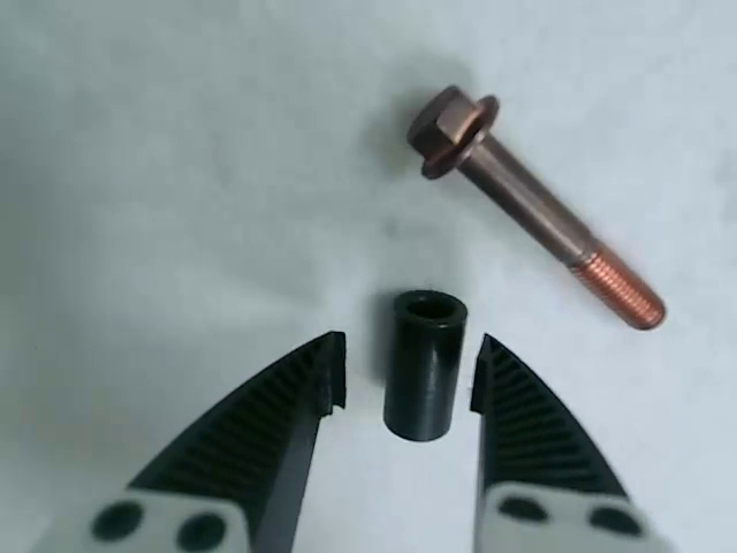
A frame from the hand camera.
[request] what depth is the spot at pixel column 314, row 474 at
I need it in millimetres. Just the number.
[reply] 154
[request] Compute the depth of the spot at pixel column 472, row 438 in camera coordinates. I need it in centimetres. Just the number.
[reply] 15
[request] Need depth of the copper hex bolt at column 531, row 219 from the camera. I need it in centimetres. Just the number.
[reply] 11
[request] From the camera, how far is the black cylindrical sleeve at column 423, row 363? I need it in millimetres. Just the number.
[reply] 121
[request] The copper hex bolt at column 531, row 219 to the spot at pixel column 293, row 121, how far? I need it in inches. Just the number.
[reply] 2
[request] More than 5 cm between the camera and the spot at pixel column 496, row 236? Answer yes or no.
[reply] yes
